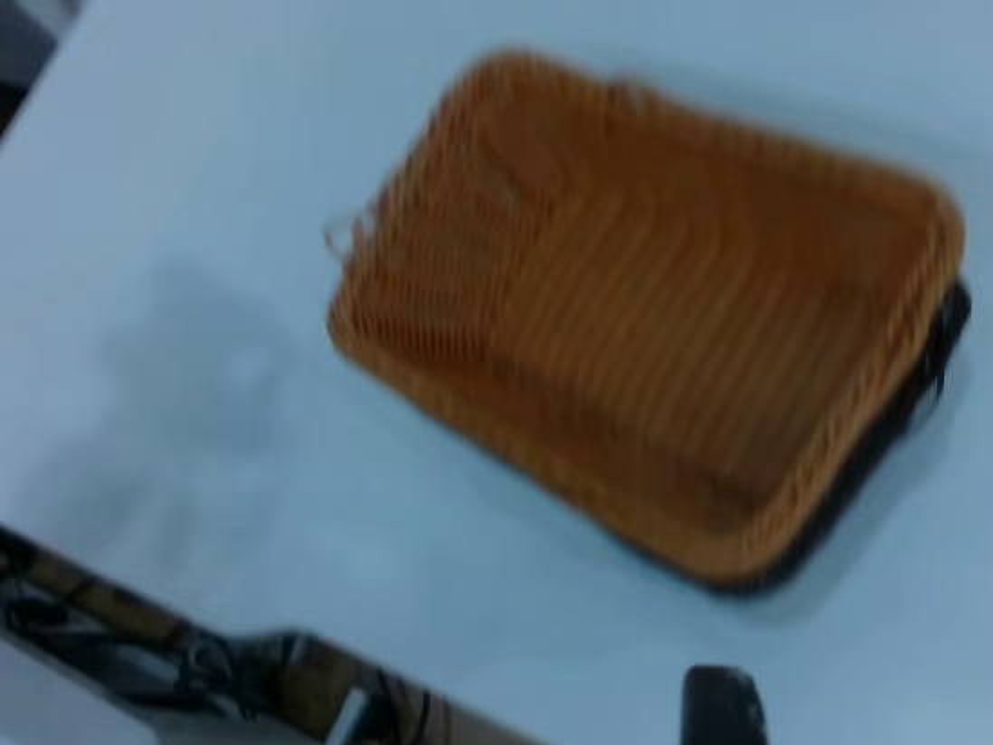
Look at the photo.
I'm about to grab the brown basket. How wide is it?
21.3cm
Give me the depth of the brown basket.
65.7cm
